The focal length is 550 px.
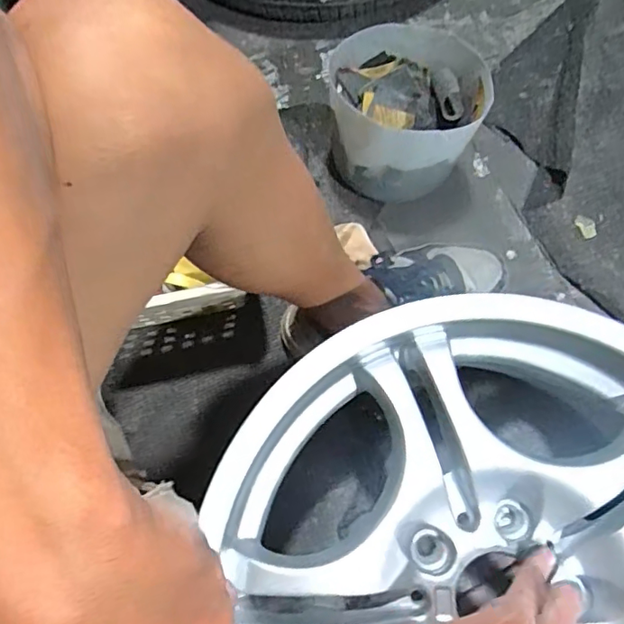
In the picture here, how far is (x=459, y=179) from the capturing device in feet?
2.363

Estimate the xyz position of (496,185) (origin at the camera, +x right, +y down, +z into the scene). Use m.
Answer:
(0.238, -0.164, 0.710)

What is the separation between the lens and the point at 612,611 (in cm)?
40.7

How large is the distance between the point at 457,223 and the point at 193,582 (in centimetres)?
60.7

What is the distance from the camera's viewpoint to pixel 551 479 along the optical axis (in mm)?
420

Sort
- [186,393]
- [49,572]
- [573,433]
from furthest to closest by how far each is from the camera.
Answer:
[186,393] → [573,433] → [49,572]

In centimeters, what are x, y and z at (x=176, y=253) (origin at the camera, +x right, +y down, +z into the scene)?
(-7.2, -3.1, 29.1)

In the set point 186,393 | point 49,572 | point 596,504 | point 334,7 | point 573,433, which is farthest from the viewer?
point 334,7

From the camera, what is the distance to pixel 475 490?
432 mm

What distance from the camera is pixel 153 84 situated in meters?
0.213

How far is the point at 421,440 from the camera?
45.0cm

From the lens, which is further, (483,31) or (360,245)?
(483,31)

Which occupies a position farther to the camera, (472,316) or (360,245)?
(360,245)

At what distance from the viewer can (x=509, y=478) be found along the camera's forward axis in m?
0.428

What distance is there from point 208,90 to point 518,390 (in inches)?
19.95

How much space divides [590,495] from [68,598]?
15.36 inches

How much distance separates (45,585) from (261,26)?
78.8 cm

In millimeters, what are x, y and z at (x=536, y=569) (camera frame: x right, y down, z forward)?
(164, 188, 400)

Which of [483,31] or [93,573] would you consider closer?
[93,573]

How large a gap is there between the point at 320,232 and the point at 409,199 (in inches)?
12.04

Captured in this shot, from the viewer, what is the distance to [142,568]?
0.514ft

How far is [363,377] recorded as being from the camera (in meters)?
0.463

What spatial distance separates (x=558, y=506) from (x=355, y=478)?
0.231 meters
